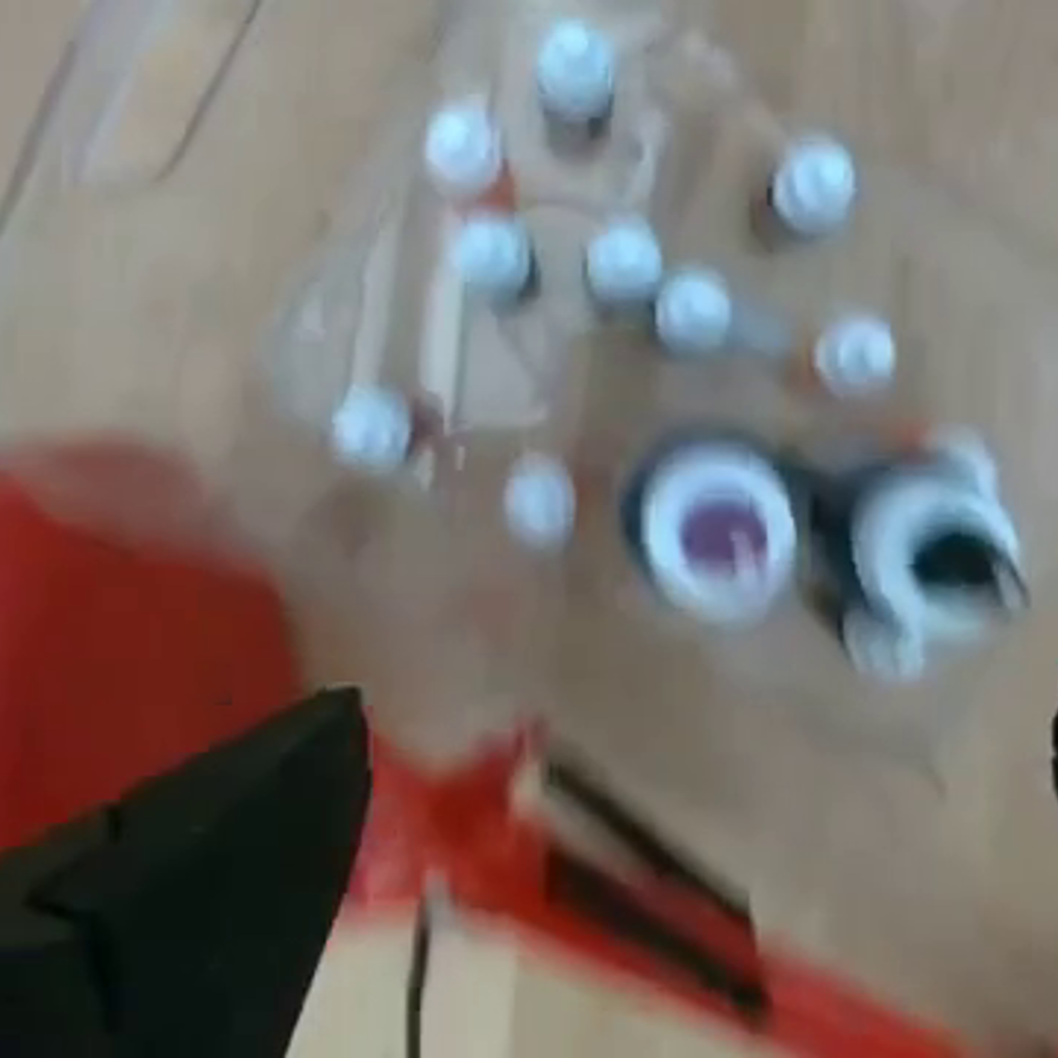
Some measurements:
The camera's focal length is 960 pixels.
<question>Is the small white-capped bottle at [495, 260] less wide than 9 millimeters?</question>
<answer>Nope.</answer>
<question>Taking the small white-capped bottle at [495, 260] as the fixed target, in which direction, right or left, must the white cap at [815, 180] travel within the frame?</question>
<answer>Left.</answer>
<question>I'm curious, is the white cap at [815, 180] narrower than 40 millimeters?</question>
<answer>Yep.</answer>
